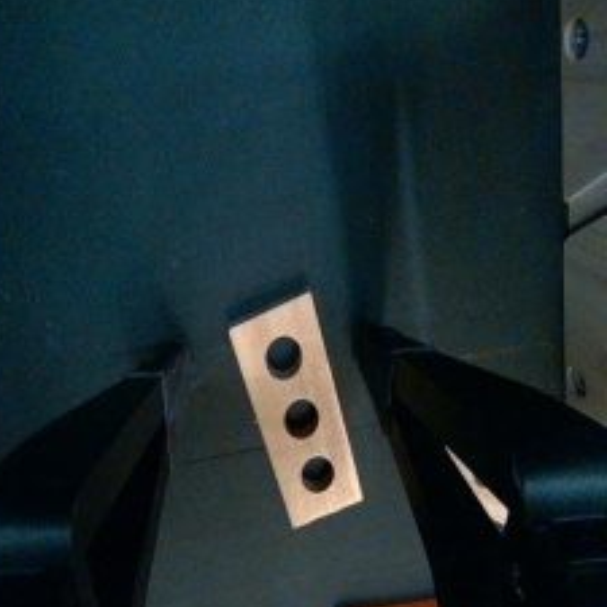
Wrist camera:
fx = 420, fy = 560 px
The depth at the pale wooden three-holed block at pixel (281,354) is 14.6 centimetres.
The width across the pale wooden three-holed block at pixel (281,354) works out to 2.7 centimetres.
